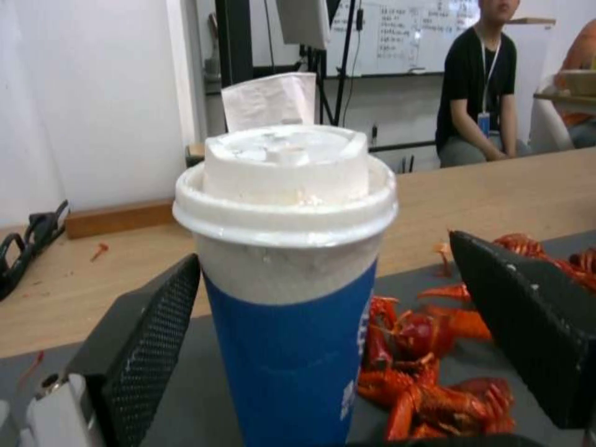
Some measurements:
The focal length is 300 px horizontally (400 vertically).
- Along the viewing direction, how far away is the cup at [291, 279] (centimetres)? Just the number.
= 9.0
- What's the distance from my viewpoint to the spot at pixel [261, 258] (centimetres)? Just the number.
= 8.7
- i need the depth for the spot at pixel [69, 178]
(Unit: centimetres) Just the number.
= 37.6
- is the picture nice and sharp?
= not really, it's a bit soft and grainy, though the main things are easy to make out.
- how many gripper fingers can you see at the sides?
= there are two, one on the left and one on the right.
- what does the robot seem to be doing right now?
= it looks like it's lining up to grab or let go of a blue and white paper cup.
